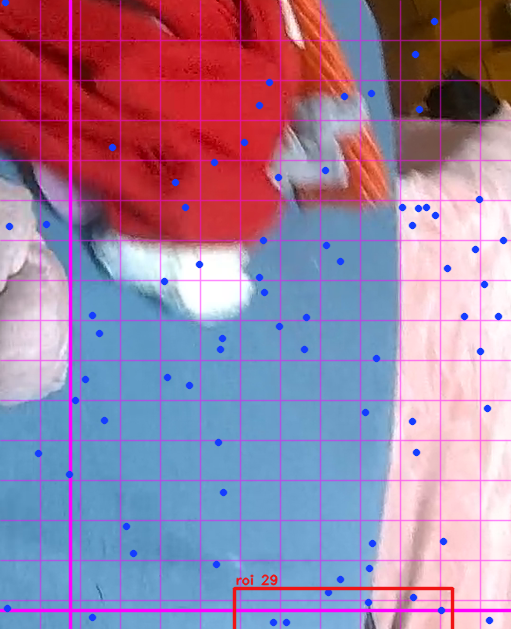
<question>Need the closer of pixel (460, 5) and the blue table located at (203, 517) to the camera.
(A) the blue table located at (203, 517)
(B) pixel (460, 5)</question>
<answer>A</answer>
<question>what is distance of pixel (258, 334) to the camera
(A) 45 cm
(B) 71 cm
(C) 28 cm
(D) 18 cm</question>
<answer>C</answer>
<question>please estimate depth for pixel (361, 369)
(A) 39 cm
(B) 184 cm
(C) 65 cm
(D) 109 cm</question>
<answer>A</answer>
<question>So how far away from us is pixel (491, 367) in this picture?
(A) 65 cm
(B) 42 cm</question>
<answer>A</answer>
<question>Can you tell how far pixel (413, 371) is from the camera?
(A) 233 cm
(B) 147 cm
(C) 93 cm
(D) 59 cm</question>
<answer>D</answer>
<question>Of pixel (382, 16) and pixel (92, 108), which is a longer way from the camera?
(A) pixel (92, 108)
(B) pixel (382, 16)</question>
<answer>B</answer>
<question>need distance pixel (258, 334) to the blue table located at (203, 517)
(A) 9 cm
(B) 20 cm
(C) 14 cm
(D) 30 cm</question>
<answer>A</answer>
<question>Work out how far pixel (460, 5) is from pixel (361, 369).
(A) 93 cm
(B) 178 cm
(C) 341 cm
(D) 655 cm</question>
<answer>C</answer>
